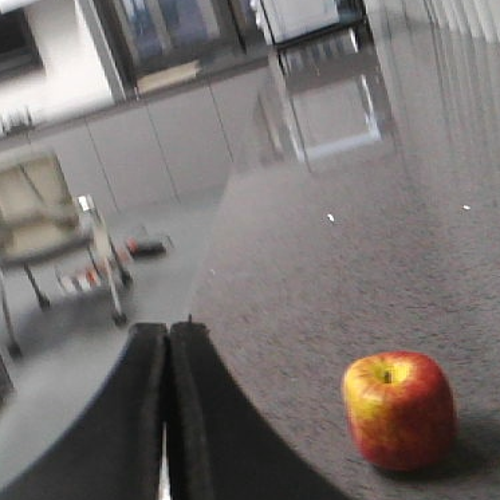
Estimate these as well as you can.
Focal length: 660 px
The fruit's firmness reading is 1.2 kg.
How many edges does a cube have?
A cube has 12 edges.
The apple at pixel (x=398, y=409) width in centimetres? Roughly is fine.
6 centimetres.
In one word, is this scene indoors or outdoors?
Indoors
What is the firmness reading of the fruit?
The firmness reading of the fruit is 1.2 kg.
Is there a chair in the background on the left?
Yes, there is a chair on the left.
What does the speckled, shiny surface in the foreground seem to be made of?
It seems to be made of polished stone, such as granite.
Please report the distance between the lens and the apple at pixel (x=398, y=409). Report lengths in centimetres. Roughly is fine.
40 centimetres.
